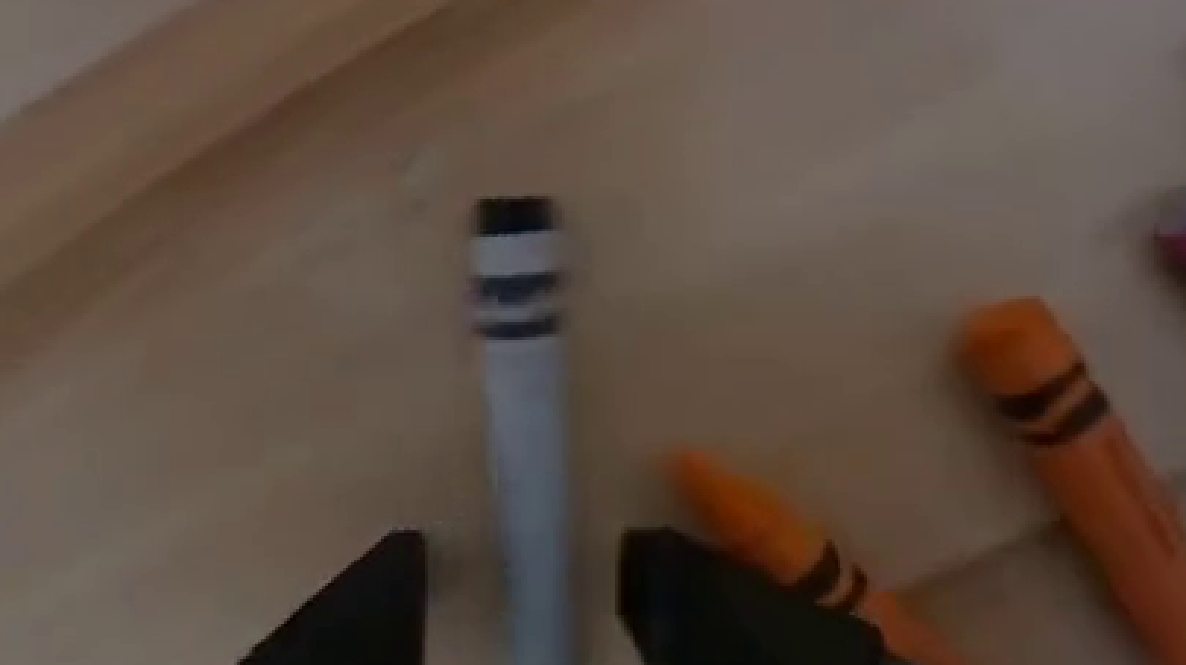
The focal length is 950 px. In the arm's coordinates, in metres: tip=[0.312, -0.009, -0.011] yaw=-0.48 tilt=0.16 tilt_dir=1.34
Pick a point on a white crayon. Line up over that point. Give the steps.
White crayon: at (522, 464)
Going straight down, the gripper lands at: (545, 567)
Error right in the picture ≈ -0.003 m
Error up in the picture ≈ 0.014 m
Picture right, in the arm's axes = (cos(yaw), sin(yaw)) = (cos(-0.48), sin(-0.48)) = (0.887, -0.462)
Picture up, in the arm's axes = (-sin(yaw), cos(yaw)) = (0.462, 0.887)
Move = error right * picture right + error up * picture up = -0.003 * (0.887, -0.462) + 0.014 * (0.462, 0.887) = (0.004, 0.014) m
New position = tip + move = (0.312, -0.009) + (0.004, 0.014) = (0.316, 0.005) m
Length of the move = sqrt(0.004^2 + 0.014^2) = 0.015 m
Lined up before the move (within 0.02 m)? 0.015 < 0.02, so yes
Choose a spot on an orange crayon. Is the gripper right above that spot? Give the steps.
Orange crayon: at (777, 546)
Going straight down, the gripper lands at: (545, 567)
Error right in the picture ≈ 0.023 m
Error up in the picture ≈ 0.008 m
Picture right, in the arm's axes = (cos(yaw), sin(yaw)) = (cos(-0.48), sin(-0.48)) = (0.887, -0.462)
Picture up, in the arm's axes = (-sin(yaw), cos(yaw)) = (0.462, 0.887)
Move = error right * picture right + error up * picture up = 0.023 * (0.887, -0.462) + 0.008 * (0.462, 0.887) = (0.024, -0.004) m
New position = tip + move = (0.312, -0.009) + (0.024, -0.004) = (0.336, -0.013) m
Length of the move = sqrt(0.024^2 + (-0.004)^2) = 0.024 m
Lined up (within 0.02 m)? 0.024 >= 0.02, so no
